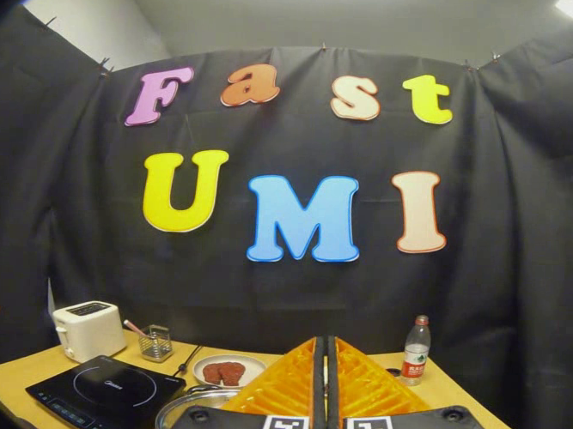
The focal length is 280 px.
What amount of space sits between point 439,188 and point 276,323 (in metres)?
0.77

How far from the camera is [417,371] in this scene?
1.677ft

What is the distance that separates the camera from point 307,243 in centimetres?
87.4

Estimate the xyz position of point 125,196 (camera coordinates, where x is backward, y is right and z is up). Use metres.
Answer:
(-0.962, -0.642, 0.083)

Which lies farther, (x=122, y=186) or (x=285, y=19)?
(x=285, y=19)

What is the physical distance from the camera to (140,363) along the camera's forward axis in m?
0.61

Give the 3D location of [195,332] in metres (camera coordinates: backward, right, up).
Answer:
(-0.874, -0.343, -0.472)

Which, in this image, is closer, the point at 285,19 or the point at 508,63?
the point at 508,63

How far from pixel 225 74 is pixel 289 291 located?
1038 millimetres

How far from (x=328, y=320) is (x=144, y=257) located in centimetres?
70.8

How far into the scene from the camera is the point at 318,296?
84.4cm

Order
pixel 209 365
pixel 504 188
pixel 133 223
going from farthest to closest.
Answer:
1. pixel 133 223
2. pixel 504 188
3. pixel 209 365

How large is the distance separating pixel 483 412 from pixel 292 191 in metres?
0.90

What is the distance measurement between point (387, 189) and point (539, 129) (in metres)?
0.61

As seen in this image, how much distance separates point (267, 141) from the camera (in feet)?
3.15

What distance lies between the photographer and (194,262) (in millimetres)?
910

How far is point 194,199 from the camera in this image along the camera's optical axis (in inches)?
37.40

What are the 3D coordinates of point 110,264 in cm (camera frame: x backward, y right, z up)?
(-91.8, -70.8, -21.2)

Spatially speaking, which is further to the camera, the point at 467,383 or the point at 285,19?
the point at 285,19

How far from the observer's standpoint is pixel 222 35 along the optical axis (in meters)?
1.92

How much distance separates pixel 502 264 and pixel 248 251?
84.4 cm

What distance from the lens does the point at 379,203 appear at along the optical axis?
2.844 feet

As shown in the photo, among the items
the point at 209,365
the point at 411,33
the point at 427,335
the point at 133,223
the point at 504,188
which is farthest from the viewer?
the point at 411,33
